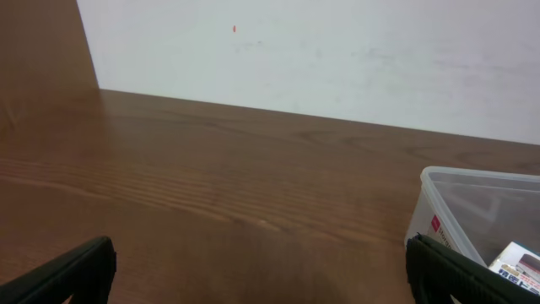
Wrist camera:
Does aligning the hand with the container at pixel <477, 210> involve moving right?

yes

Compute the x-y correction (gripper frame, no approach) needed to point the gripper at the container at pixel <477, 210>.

The alignment correction needed for the container at pixel <477, 210> in the gripper's own frame is 0.228 meters to the right and 0.117 meters down.

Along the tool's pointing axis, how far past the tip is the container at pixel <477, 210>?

Counting only the direction the gripper points, the container at pixel <477, 210> is ahead of the jaw tips by 0.171 meters.

